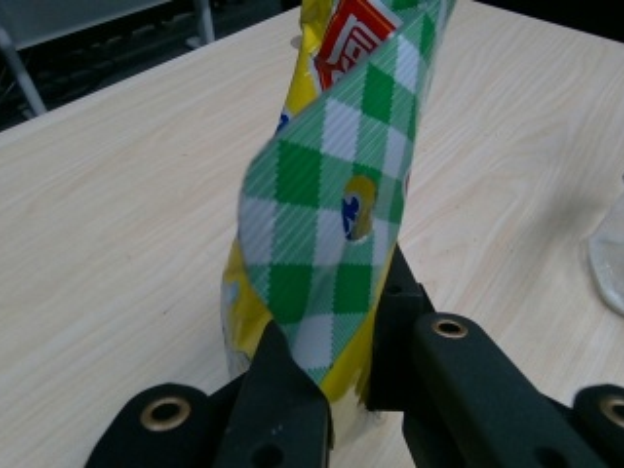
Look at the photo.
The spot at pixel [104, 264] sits 27.3 centimetres from the camera.
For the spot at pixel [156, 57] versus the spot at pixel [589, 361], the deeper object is the spot at pixel [156, 57].
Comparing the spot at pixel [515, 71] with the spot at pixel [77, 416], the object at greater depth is the spot at pixel [515, 71].
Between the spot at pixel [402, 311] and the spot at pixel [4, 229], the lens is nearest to the spot at pixel [402, 311].
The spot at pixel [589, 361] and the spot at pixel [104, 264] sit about 29.6 centimetres from each other.
